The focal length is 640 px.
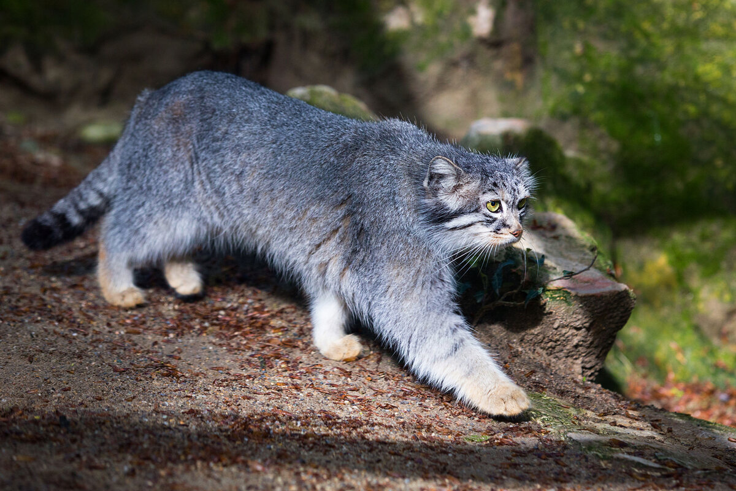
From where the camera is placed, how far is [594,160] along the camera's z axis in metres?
7.11

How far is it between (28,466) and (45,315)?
2.40 metres

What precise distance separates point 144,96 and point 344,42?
4907mm

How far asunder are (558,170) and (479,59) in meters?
3.22

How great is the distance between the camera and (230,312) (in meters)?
5.34

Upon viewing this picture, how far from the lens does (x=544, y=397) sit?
4.32 m

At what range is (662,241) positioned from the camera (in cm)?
695

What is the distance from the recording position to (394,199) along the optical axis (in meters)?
4.31

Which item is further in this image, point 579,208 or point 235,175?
point 579,208

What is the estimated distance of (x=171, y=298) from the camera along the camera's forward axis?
554cm

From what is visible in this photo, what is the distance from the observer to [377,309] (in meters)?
4.27

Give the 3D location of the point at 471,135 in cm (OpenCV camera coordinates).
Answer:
(104, -111, 648)

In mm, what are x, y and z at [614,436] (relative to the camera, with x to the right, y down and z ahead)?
(1466, 1131, 3807)

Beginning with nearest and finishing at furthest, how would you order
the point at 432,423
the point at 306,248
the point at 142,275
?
1. the point at 432,423
2. the point at 306,248
3. the point at 142,275

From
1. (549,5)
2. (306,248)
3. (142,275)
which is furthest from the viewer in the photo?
(549,5)

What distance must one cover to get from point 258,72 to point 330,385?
7.16m

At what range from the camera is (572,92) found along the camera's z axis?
763 centimetres

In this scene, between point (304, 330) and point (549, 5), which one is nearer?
point (304, 330)

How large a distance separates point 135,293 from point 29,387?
1705mm

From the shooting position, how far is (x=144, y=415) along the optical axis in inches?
135

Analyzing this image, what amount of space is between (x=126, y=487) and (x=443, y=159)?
2566mm

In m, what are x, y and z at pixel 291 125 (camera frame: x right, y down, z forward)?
(-0.57, -0.90, 4.82)

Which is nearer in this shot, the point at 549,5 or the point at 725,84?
the point at 725,84
